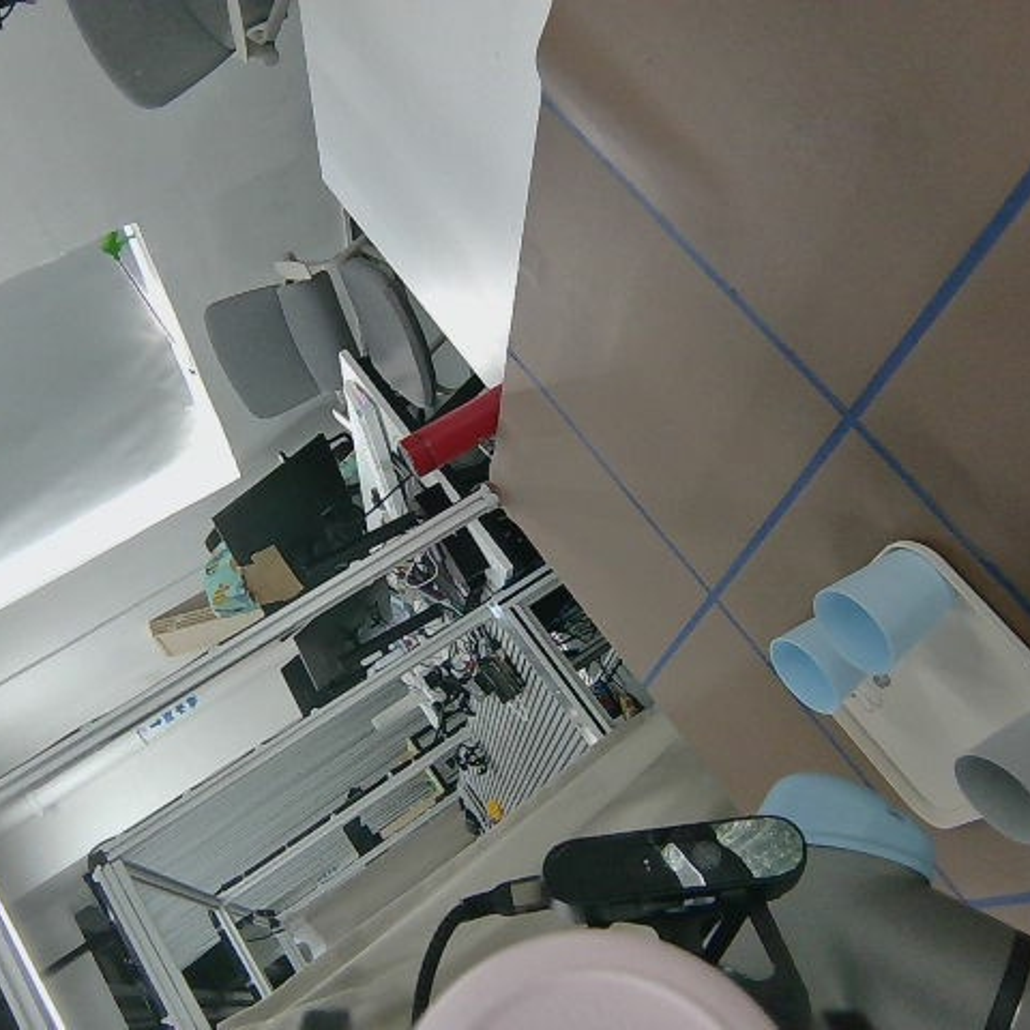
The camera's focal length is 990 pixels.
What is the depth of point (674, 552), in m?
1.145
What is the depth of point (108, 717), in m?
1.415
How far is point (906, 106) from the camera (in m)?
0.573
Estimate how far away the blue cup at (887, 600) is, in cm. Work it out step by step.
True size ≈ 9.5 cm
Edge pixels: (837, 646), (930, 563)
Size in pixels = √((930 − 837)² + (646 − 563)²) = 125 px
Distance from the camera = focal length × true size ÷ size in pixels = 990 × 9.5 ÷ 125 = 75.2 cm
